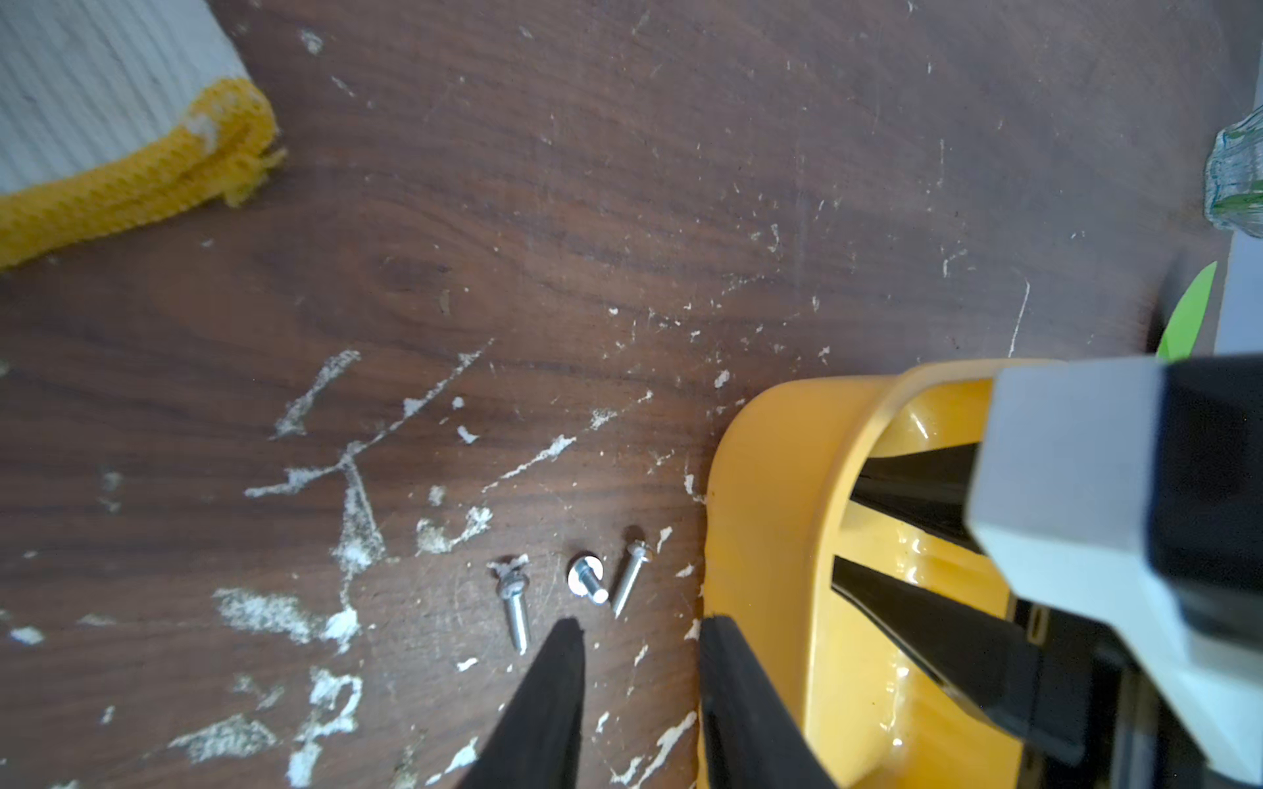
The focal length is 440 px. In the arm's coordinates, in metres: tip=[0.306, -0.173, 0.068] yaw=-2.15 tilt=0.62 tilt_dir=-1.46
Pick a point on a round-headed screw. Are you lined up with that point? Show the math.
Round-headed screw: at (510, 587)
Going straight down, the gripper lands at: (553, 541)
Offset right in the picture ≈ -0.015 m
Offset up in the picture ≈ -0.008 m
Picture right, in the arm's axes = (cos(yaw), sin(yaw)) = (cos(-2.15), sin(-2.15)) = (-0.547, -0.837)
Picture up, in the arm's axes = (-sin(yaw), cos(yaw)) = (0.837, -0.547)
Move = offset right · picture right + offset up · picture up = -0.015 · (-0.547, -0.837) + (-0.008) · (0.837, -0.547) = (0.002, 0.017) m
Goal = tip + move = (0.306, -0.173) + (0.002, 0.017) = (0.308, -0.156) m
Distance to move = √(0.002² + 0.017²) = 0.017 m
Lined up (within 0.02 m)? 0.017 < 0.02, so yes
